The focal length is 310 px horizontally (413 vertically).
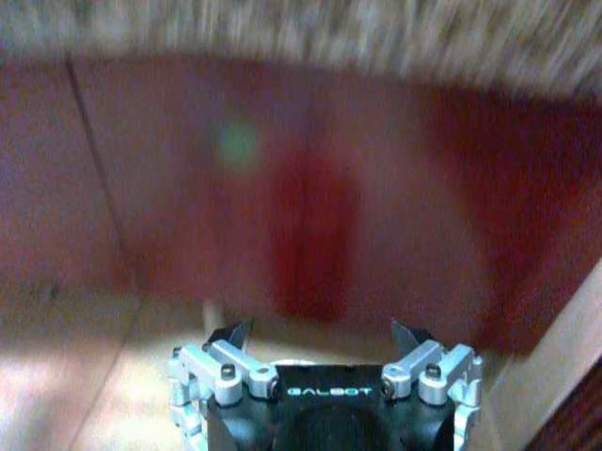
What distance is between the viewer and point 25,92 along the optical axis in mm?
437

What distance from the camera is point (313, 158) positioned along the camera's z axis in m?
0.432

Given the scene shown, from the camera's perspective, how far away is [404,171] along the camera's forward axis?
1.396 feet

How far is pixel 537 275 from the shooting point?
481mm

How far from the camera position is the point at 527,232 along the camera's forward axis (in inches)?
17.83

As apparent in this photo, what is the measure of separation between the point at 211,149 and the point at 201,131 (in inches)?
0.91

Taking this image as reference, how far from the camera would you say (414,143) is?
1.346 ft

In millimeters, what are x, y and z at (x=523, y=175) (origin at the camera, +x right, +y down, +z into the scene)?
(304, -59, 420)

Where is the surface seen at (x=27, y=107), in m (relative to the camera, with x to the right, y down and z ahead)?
(-0.404, -0.138, 0.447)

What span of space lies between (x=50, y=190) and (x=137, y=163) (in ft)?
0.577

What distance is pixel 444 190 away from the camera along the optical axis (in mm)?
437

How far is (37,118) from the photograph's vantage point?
17.89 inches

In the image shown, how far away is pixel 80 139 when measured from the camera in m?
0.463

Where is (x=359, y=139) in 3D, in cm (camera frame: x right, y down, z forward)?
(7.6, -9.5, 41.6)
